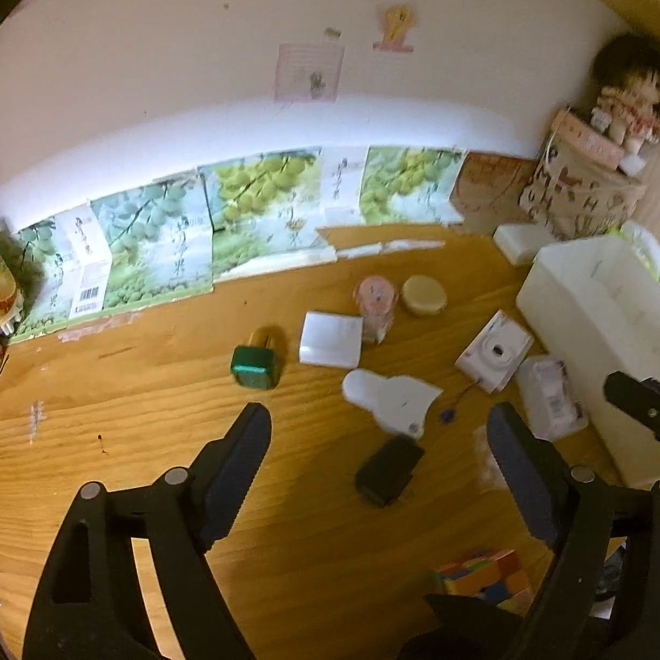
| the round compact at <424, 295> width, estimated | 0.052 metres |
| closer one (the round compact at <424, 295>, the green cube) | The green cube |
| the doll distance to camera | 0.327 metres |
